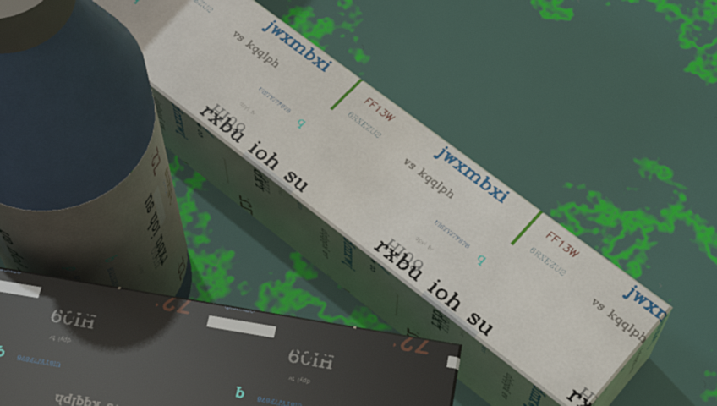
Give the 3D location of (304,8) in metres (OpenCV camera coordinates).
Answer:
(-0.018, -0.067, 0.509)

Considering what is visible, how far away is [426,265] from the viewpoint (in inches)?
16.59

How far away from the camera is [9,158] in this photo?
34.5 cm

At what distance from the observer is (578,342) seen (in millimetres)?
410

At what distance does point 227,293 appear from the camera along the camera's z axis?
459 millimetres

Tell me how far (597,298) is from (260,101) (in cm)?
11.7

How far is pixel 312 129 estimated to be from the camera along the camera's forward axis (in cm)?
44.2

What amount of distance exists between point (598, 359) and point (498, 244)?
0.04m

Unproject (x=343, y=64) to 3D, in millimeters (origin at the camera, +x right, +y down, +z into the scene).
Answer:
(-5, -47, 499)

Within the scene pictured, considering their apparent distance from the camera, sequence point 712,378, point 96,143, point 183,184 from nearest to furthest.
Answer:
point 96,143
point 712,378
point 183,184

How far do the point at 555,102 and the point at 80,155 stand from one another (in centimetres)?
19.6

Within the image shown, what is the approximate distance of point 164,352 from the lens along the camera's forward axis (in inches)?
14.37

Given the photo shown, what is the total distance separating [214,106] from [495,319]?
0.353 feet

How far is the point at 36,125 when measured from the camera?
339 mm

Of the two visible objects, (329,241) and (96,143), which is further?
(329,241)

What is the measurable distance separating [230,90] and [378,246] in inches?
2.72

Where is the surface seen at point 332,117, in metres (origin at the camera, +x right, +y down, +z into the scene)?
(-0.008, -0.026, 0.444)

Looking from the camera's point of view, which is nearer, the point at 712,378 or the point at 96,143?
the point at 96,143

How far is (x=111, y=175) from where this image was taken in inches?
14.20

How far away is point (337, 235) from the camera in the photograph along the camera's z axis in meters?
0.43

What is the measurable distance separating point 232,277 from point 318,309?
2.9cm

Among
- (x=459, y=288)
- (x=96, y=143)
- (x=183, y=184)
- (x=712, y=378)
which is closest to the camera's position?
(x=96, y=143)

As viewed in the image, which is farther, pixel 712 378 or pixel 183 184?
pixel 183 184
